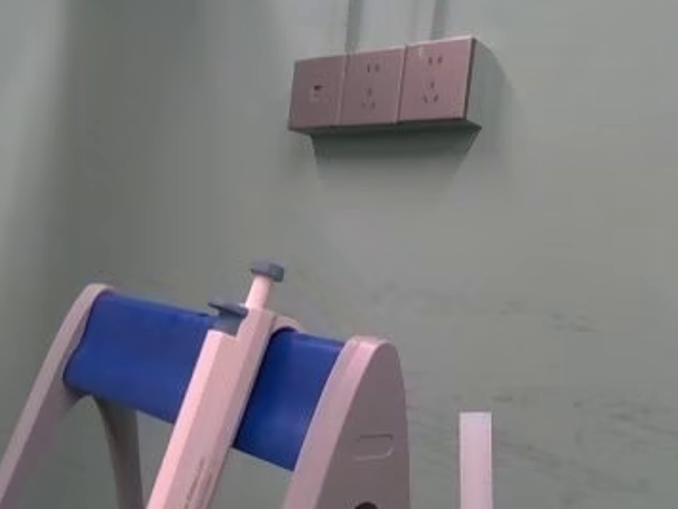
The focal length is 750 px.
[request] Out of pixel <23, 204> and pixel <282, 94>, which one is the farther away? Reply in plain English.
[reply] Of the pair pixel <23, 204> and pixel <282, 94>, the one farther out is pixel <23, 204>.
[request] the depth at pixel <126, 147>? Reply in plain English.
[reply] As far as I can tell, pixel <126, 147> is 125.8 centimeters from the camera.
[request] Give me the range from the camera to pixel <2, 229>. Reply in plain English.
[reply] The camera sees pixel <2, 229> at a depth of 150.8 centimeters.
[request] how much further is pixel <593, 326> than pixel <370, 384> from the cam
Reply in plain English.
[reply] The additional distance from the camera to pixel <593, 326>, beyond pixel <370, 384>, is 33.6 centimeters.
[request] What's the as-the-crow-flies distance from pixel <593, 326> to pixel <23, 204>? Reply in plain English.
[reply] Measured in 3D, the distance from pixel <593, 326> to pixel <23, 204> is 113.9 centimeters.
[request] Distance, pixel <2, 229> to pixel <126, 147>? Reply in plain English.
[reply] A string stretched from pixel <2, 229> to pixel <126, 147> would measure 40.8 centimeters.
